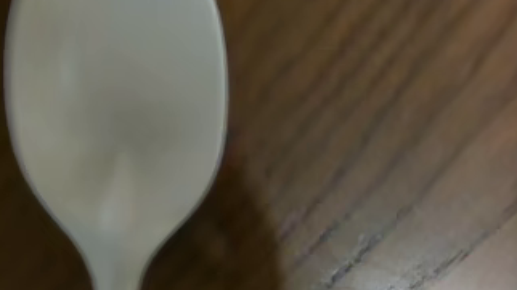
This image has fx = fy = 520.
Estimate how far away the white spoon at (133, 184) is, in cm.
10.6
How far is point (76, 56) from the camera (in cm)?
10.0
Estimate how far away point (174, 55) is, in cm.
10.0
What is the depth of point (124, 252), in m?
0.11
